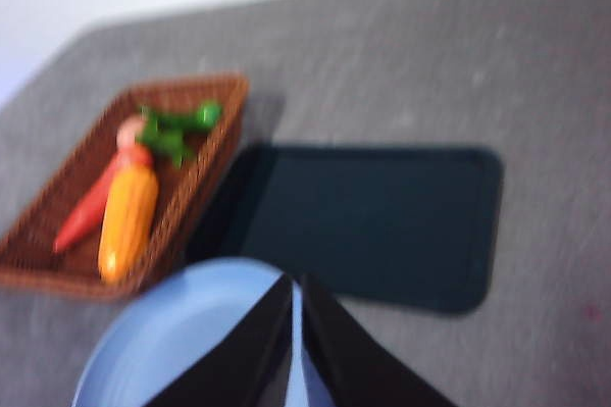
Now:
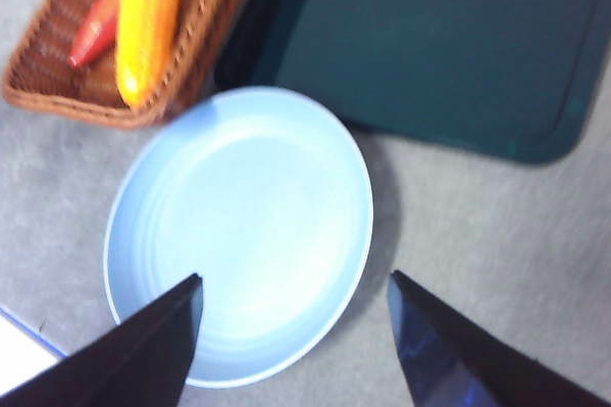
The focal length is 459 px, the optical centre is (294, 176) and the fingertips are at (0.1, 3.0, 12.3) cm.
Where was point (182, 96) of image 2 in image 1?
[157, 270]
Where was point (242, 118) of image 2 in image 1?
[209, 288]
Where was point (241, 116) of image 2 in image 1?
[208, 286]
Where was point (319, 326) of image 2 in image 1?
out of view
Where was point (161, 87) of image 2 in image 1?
[139, 263]
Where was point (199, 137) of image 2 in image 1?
[168, 307]
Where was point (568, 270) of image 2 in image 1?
[495, 406]
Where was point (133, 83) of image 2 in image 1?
[113, 261]
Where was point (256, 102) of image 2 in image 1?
[223, 273]
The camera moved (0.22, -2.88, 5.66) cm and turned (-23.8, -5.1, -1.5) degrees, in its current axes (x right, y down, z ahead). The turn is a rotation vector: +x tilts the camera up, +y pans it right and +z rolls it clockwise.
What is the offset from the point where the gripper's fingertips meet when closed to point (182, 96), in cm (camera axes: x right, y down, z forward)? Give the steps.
Same point in image 1: (157, 270)
Lens distortion: small
With the camera's turn undone = (157, 270) rotated by (23.8, 5.1, 1.5) degrees = (201, 73)
Disparity in y = 73 - 96 = -23 px
Pixels from centre = 73 - 176 = -103 px
Depth = (focal length * move down - pixels from centre * move ahead) / disparity = (459 * (-2.88) - (-103) * 5.66) / (-23) = (-1321.92 - (-582.98)) / (-23) = -738.94 / (-23) = 32.1 cm
Right of the camera = (x - centre x) * depth / focal length = (182 - 294) * 32.1 / 459 = -7.8 cm
Down from the camera = (y - centre y) * depth / focal length = (96 - 176) * 32.1 / 459 = -5.6 cm
From the fingertips = (right, down, depth) - fingertips = (-7.8, -5.6, 32.1) - (0.1, 3.0, 12.3) = (-7.9, -8.6, 19.8) cm
If I closed now, would that point be between the fingertips? no
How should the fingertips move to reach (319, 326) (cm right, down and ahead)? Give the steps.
Same point in image 1: out of view, so can't triangulate
Estimated depth: about 26.9 cm
Right of the camera = (x - centre x) * depth / focal length = (319 - 294) * 26.9 / 459 = 1.5 cm
Down from the camera = (y - centre y) * depth / focal length = (326 - 176) * 26.9 / 459 = 8.8 cm
From the fingertips = (right, down, depth) - fingertips = (1.5, 8.8, 26.9) - (0.1, 3.0, 12.3) = (1.4, 5.8, 14.6) cm
If I closed now, would that point be between the fingertips? no
